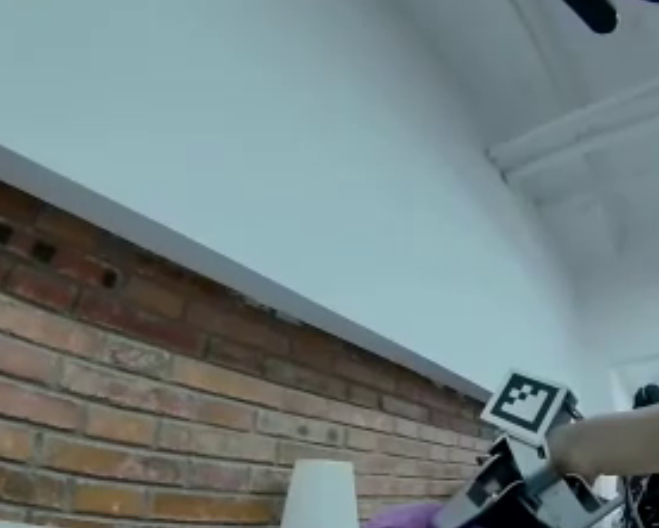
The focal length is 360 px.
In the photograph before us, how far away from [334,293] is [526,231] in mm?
1799

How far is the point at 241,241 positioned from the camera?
0.664 meters

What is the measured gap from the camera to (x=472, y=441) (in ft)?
3.817

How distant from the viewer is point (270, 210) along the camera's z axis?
0.736m

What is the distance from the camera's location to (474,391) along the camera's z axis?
1.114 m

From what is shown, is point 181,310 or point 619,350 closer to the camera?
point 181,310

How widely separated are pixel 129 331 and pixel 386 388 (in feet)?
2.181

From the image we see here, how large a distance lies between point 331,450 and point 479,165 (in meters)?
1.581

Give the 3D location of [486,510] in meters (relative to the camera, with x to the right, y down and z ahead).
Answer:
(0.133, 0.215, 0.244)

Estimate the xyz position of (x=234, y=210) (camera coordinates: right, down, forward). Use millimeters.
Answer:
(-170, -98, 678)

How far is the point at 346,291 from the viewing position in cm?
79.8

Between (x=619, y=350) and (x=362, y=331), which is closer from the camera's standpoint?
(x=362, y=331)

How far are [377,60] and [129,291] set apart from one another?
3.785 ft

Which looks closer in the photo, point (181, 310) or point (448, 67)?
point (181, 310)

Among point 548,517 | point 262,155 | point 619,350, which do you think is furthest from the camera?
point 619,350

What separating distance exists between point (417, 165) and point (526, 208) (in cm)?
143.1

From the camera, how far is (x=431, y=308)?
1014mm

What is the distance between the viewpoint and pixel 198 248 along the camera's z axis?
62.1 cm

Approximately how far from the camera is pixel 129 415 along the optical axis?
1.805 ft

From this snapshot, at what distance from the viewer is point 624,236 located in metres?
2.474

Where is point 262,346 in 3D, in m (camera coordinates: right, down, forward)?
(-0.146, 0.170, 0.770)

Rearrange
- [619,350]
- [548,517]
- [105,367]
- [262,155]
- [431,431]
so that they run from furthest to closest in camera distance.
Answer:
[619,350] > [431,431] > [262,155] > [105,367] > [548,517]

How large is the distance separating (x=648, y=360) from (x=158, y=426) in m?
3.253
